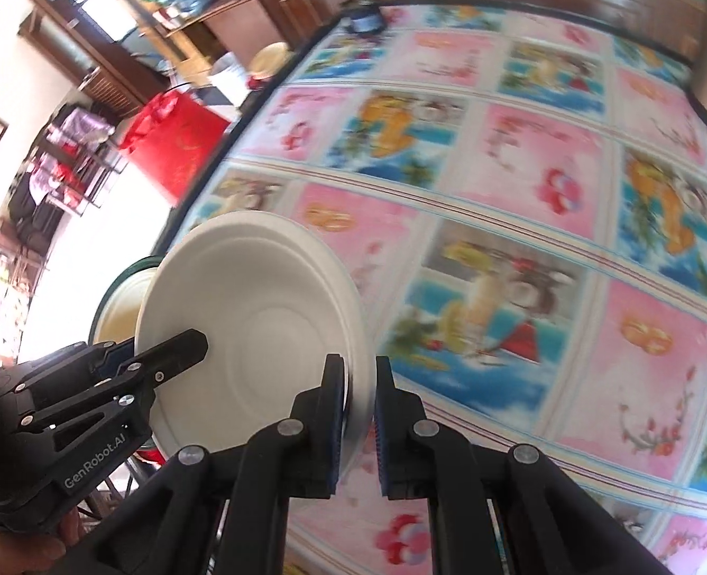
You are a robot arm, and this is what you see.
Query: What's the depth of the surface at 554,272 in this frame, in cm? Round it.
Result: 21 cm
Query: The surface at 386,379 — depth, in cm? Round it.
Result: 10 cm
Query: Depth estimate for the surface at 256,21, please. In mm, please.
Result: 1035 mm
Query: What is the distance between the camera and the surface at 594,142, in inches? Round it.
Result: 9 in
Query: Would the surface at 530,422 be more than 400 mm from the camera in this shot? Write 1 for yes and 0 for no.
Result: 0
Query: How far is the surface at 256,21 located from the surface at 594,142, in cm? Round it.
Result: 147 cm
